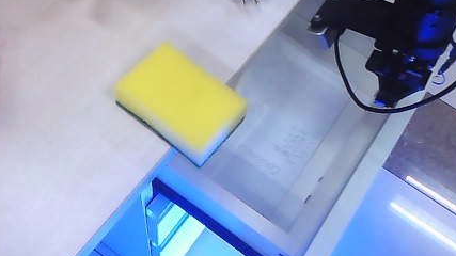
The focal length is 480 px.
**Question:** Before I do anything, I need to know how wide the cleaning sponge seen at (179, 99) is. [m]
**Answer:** Something like 0.072 m.

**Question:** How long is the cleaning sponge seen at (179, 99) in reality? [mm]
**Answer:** 107 mm.

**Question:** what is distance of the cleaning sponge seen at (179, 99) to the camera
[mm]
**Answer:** Around 429 mm.

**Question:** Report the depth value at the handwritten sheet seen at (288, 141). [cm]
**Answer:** The handwritten sheet seen at (288, 141) sits about 64.9 cm away.

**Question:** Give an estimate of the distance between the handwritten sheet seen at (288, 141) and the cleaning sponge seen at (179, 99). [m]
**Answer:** Approximately 0.255 m.

